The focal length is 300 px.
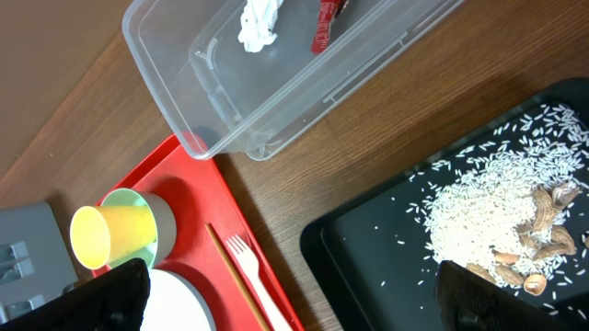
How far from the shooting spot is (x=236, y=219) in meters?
0.373

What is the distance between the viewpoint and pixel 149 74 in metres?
0.295

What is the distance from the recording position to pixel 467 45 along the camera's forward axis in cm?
27.2

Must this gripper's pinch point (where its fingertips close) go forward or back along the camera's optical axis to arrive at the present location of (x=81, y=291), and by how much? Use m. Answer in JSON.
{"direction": "back", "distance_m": 0.026}

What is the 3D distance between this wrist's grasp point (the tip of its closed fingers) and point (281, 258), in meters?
0.269

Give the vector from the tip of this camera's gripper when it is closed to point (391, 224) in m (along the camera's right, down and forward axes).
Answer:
(0.101, 0.026, 0.204)

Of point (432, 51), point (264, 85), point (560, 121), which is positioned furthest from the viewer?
point (264, 85)

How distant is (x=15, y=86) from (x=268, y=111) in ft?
1.567

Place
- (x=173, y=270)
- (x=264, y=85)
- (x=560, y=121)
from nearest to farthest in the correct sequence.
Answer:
(x=560, y=121), (x=264, y=85), (x=173, y=270)

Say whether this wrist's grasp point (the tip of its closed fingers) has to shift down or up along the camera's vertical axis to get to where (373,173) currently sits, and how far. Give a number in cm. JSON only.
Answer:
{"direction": "up", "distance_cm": 2.6}

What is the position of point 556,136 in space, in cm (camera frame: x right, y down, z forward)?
(21.9, -2.3, 24.4)

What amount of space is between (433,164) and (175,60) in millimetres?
307

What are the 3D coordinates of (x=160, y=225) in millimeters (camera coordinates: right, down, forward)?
(-165, 77, 375)

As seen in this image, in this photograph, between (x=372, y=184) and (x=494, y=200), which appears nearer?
(x=494, y=200)

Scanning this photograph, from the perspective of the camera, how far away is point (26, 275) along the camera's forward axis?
469 millimetres

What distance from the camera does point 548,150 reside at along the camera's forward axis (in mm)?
246

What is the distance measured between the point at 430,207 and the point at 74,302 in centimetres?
28.4

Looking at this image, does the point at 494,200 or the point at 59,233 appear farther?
the point at 59,233

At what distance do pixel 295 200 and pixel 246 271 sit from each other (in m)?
0.109

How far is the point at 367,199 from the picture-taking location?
308 mm

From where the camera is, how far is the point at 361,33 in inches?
8.44

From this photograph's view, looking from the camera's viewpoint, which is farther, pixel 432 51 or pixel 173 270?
pixel 173 270

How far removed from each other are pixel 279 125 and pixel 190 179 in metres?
0.161

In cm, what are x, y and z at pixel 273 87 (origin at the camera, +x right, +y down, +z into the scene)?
(-2.1, -9.0, 35.1)

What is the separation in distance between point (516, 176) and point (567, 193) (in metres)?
0.036

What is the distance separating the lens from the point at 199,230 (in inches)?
15.65

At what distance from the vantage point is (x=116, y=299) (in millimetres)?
78
